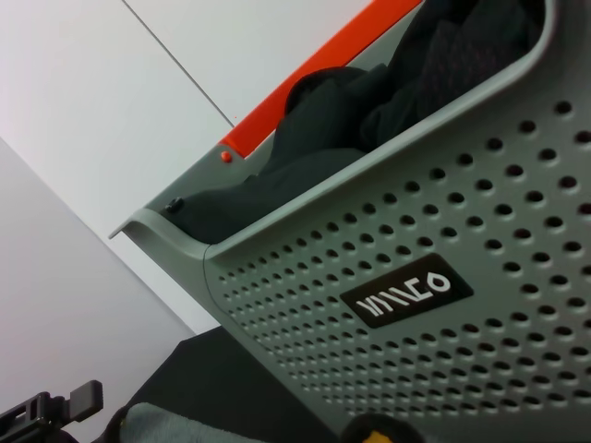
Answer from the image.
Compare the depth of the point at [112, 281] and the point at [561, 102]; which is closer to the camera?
The point at [561, 102] is closer to the camera.

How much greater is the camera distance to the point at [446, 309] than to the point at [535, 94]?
Something like 6.4 centimeters.

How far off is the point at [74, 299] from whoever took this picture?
The depth is 80.1 centimeters.

